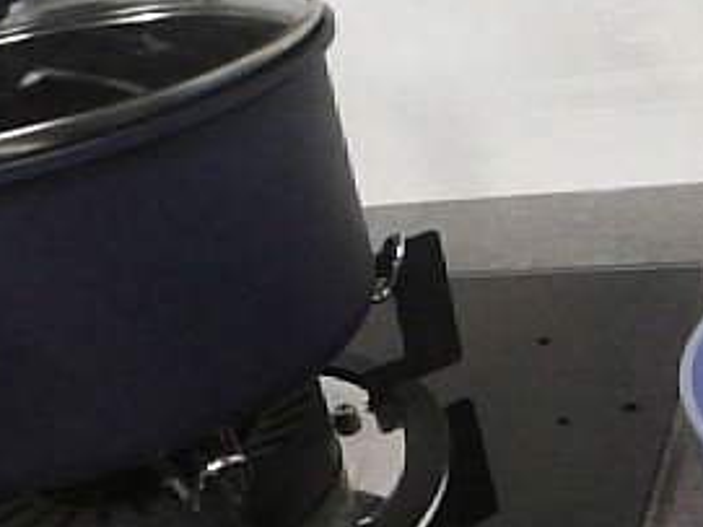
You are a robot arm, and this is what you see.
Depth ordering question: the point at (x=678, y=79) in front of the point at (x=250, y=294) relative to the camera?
no
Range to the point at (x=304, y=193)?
The range from the camera to the point at (x=304, y=193) is 32.8 cm.
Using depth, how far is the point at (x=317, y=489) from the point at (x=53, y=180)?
The straight-line distance between the point at (x=317, y=489) and the point at (x=53, y=180) is 13.4 cm.
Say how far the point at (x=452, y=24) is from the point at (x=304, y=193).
A straight line from the point at (x=452, y=24) to the point at (x=304, y=193) would be 30.4 cm long.
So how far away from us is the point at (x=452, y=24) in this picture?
The point at (x=452, y=24) has a depth from the camera of 61.0 cm.
